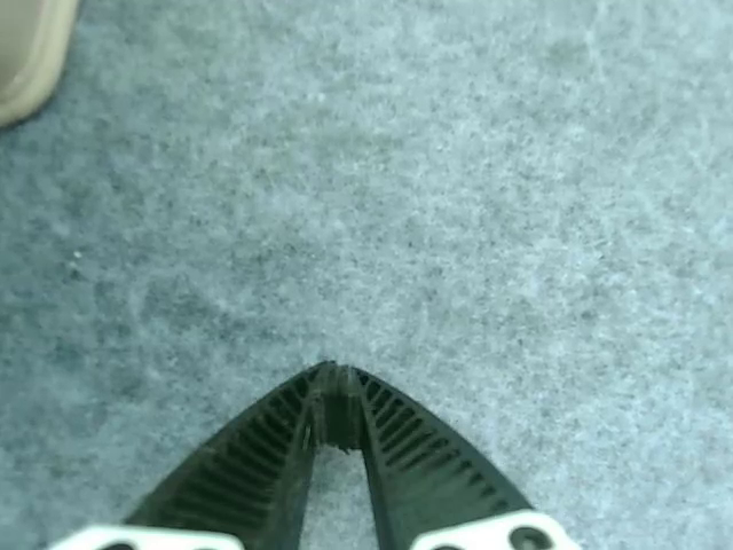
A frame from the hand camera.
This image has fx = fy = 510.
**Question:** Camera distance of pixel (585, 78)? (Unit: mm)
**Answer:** Approximately 142 mm.

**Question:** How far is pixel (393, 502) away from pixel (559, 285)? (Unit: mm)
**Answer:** Approximately 80 mm.

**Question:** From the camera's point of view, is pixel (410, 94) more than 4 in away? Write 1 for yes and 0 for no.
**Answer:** 1

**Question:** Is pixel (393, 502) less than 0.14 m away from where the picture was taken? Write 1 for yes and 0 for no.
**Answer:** 1

